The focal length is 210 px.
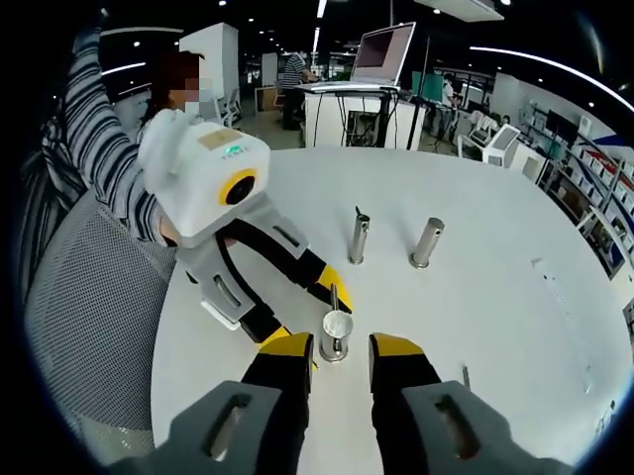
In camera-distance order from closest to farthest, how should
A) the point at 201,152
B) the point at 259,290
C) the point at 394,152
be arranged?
the point at 201,152 → the point at 259,290 → the point at 394,152

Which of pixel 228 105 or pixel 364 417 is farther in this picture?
pixel 228 105

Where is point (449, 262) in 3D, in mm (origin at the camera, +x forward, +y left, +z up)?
(247, -159, -27)

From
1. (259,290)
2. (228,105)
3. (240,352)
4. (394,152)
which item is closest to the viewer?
(240,352)

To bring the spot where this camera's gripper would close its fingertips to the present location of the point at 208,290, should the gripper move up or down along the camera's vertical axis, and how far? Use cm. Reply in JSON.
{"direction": "up", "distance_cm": 3.0}

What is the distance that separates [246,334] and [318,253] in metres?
0.13

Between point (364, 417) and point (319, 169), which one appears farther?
point (319, 169)

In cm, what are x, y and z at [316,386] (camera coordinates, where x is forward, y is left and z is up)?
(14.6, 1.1, -12.1)

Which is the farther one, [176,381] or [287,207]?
[287,207]

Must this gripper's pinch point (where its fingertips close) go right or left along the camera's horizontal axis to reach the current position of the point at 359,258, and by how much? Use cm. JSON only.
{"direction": "right", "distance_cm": 2.9}

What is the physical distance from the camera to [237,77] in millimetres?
3165

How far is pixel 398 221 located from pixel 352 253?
112 millimetres

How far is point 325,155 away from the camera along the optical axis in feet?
1.53

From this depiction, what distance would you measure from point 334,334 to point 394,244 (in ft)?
0.58

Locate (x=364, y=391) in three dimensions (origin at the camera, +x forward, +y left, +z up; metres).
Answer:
(0.143, -0.029, -0.126)

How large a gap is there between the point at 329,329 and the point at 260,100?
17.696 ft

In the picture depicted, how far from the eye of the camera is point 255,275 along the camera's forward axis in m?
0.23

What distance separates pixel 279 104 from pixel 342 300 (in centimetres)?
506.1

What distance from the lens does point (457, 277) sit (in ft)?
0.75

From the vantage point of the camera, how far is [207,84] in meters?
2.42

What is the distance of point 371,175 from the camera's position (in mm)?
403

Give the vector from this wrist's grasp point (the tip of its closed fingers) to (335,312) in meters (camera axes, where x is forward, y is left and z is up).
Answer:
(0.004, 0.001, 0.017)

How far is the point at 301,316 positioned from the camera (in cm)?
19.4

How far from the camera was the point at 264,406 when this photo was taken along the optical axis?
0.151ft

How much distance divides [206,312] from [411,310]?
217mm

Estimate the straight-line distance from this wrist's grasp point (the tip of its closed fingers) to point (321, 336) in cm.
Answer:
6.1

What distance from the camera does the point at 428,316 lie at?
0.19 meters
